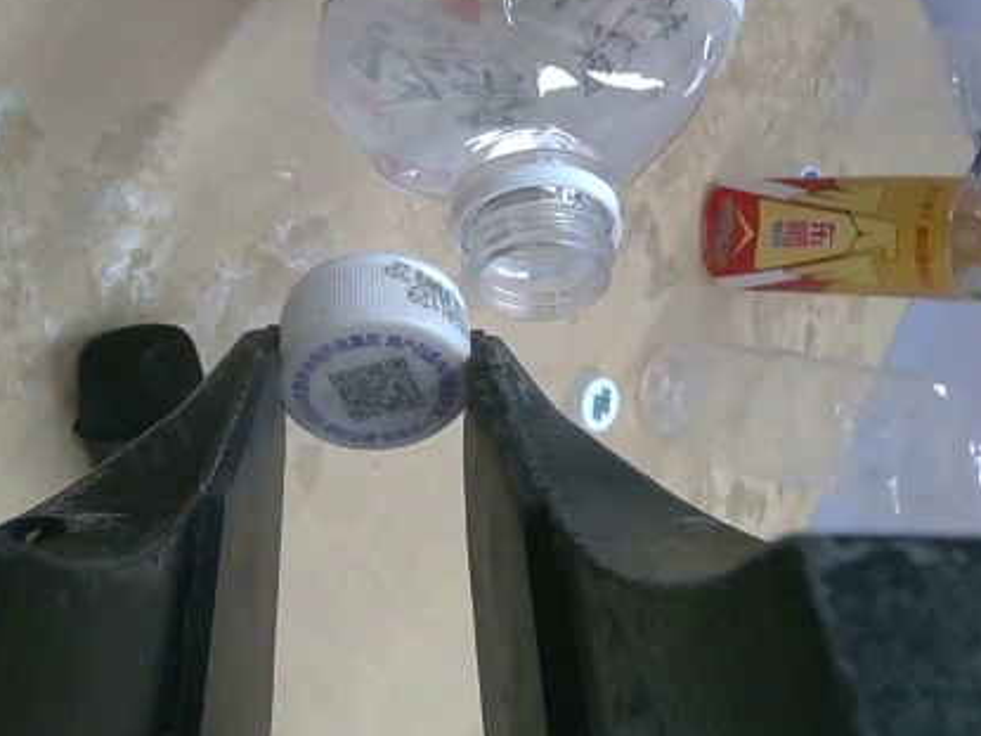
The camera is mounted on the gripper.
How far are the tips of the gripper jaws from the white cap in millimeters?
Answer: About 18 mm from the white cap.
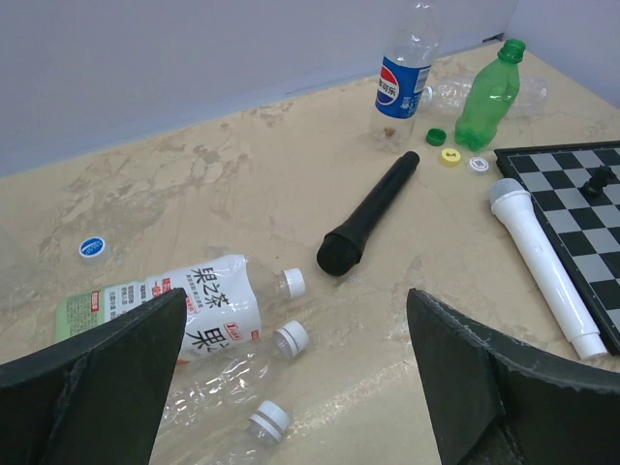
How far are the tips of the gripper jaws from the open-necked Pepsi bottle near [401, 82] in millimeters?
Answer: About 415 mm from the open-necked Pepsi bottle near [401, 82].
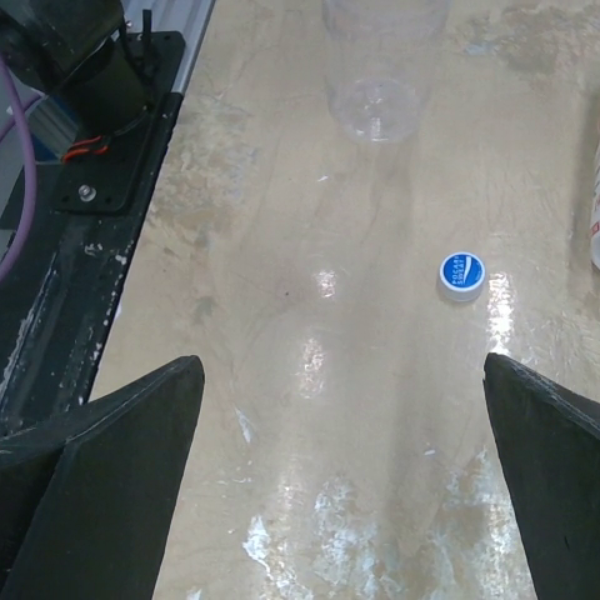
How far are the tips of the gripper jaws from the single blue cap in millimeters?
Answer: About 189 mm from the single blue cap.
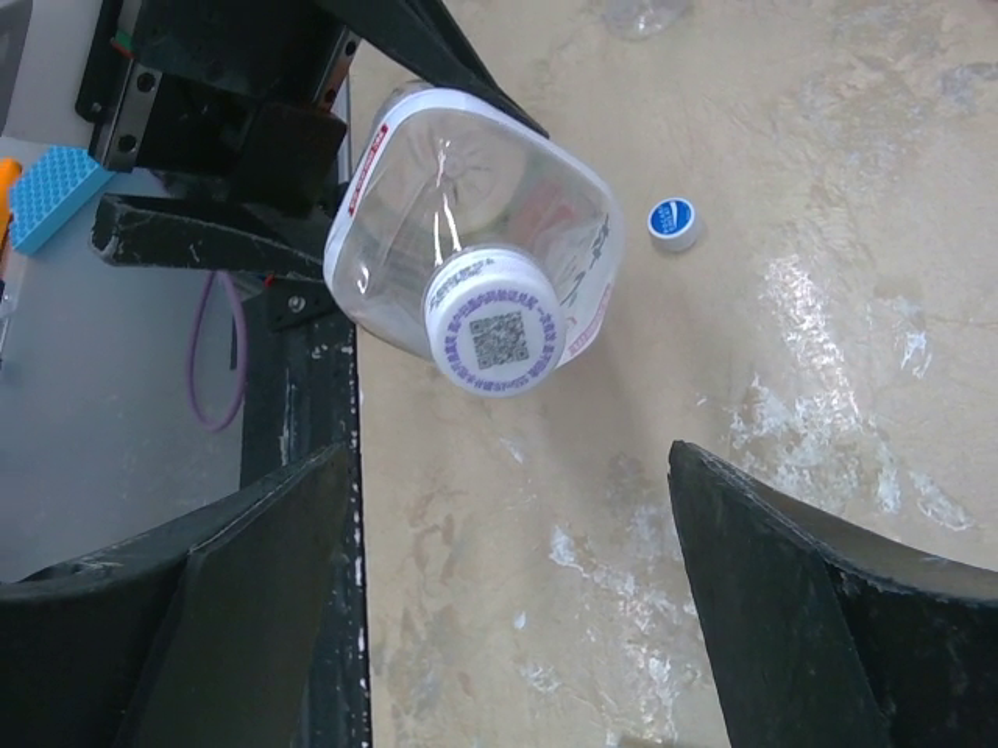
How far are the tips of the gripper jaws from the white cap in millimeters?
Answer: About 36 mm from the white cap.
